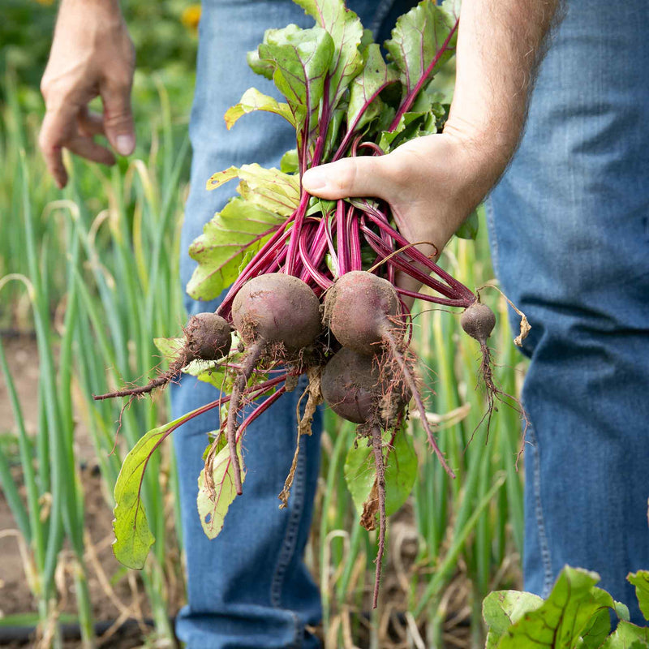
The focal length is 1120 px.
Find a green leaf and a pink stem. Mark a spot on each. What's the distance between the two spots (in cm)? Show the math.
Green leaf: at (131, 500), depth ~ 67.9 cm
Pink stem: at (422, 79), depth ~ 78.3 cm
Difference in the image plane ~ 33.6 cm
Depth difference = 78.3 - 67.9 = 10.4 cm
Total distance = sqrt(difference in the image plane**2 + depth difference**2) = sqrt(33.6**2 + 10.4**2) = 35.2 cm
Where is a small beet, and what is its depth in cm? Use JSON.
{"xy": [277, 311], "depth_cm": 64.0}
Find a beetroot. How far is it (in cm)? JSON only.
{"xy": [195, 348], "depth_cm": 66.8}
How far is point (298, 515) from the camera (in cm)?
94.0
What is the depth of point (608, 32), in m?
0.814
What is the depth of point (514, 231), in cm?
88.1
